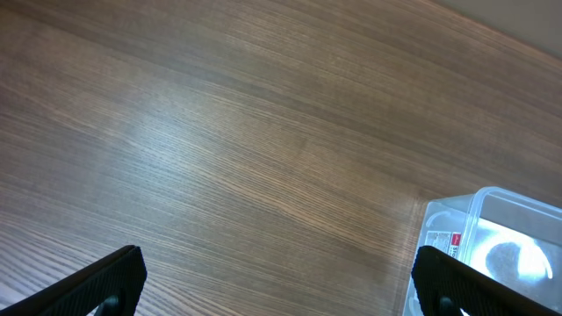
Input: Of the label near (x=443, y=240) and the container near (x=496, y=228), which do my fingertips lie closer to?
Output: the label
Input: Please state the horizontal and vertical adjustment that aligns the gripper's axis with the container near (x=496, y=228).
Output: right 286 mm, down 176 mm
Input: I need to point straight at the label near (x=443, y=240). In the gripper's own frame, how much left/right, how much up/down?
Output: right 179 mm, down 145 mm
